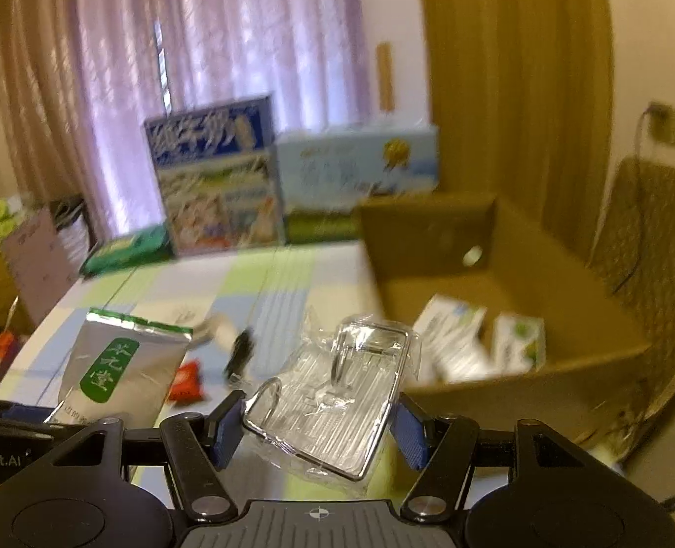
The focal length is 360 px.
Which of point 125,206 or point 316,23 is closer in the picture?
point 316,23

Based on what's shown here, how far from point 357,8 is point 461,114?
90.3 centimetres

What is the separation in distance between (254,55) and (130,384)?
150.7 cm

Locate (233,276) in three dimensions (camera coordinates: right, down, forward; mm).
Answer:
(-175, 3, 606)

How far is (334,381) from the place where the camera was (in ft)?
0.46

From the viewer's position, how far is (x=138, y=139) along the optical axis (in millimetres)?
1407

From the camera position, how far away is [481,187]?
774 millimetres

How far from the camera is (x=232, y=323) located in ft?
1.54

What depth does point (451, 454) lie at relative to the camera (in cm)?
7.3

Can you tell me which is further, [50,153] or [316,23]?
[50,153]

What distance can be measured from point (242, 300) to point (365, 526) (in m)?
0.52

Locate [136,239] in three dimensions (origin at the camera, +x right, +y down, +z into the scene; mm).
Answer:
(-401, -77, 665)

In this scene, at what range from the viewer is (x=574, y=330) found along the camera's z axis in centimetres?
32.2

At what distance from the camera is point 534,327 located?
383mm

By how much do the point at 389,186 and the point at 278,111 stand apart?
1.02 metres

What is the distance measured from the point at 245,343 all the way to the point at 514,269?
366 mm

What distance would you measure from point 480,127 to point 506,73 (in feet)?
0.47

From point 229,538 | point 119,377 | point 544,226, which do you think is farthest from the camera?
point 544,226

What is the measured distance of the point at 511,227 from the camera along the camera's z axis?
45.5 cm

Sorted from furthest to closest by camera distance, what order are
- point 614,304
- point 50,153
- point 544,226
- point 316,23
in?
point 50,153 > point 316,23 > point 544,226 > point 614,304

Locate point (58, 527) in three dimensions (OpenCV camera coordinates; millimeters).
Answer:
(-44, 39, 35)

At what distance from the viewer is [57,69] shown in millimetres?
1152

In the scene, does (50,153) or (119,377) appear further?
(50,153)
